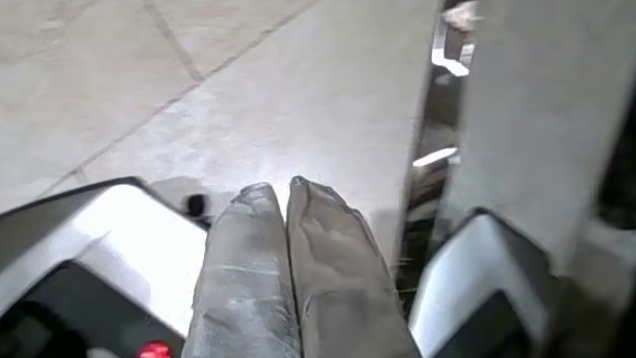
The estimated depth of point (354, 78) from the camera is 93.0cm.
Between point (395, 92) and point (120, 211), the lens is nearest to point (120, 211).
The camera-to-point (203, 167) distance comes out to 93.8cm.
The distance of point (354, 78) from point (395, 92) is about 5.5cm.
